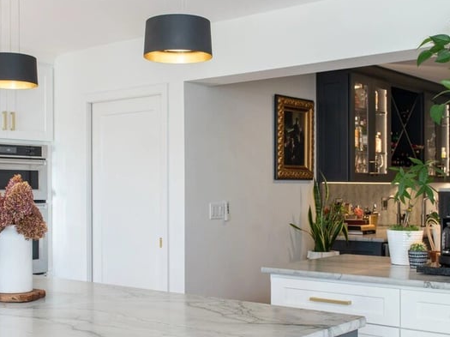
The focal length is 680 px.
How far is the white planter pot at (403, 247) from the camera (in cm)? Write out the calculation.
Edges: (405, 229), (405, 266)
True size ≈ 19.8 cm
Apparent size = 266 - 229 = 37 px
Depth = focal length · true size / apparent size = 680 · 19.8 / 37 = 363.9 cm
